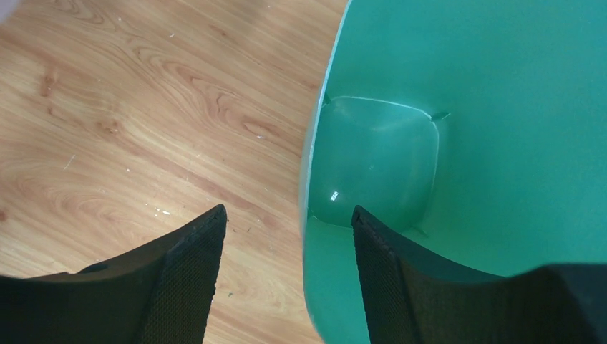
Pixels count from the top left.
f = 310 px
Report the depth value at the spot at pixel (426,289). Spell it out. Sixty-one millimetres.
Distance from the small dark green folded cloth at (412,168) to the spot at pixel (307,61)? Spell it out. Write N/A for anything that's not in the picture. N/A
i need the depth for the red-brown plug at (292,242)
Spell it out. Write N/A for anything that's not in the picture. N/A
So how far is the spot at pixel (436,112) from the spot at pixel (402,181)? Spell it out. Ninety-seven millimetres.
